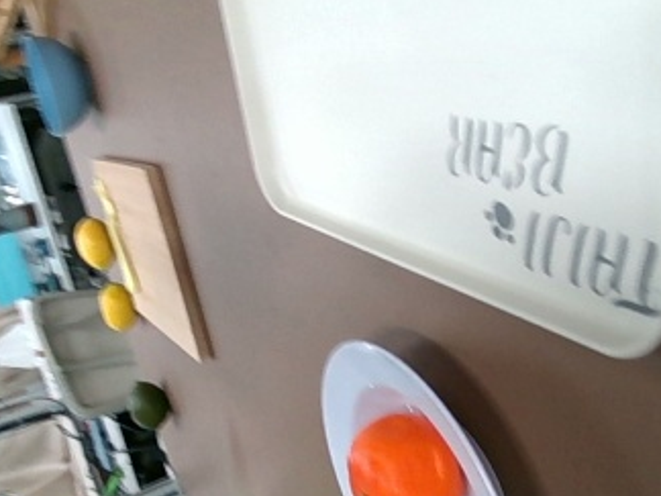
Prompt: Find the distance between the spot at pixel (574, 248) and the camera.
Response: Approx. 32.3 centimetres

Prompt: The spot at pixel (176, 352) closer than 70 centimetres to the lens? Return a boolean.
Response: False

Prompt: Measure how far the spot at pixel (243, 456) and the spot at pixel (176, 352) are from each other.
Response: Approx. 24.6 centimetres

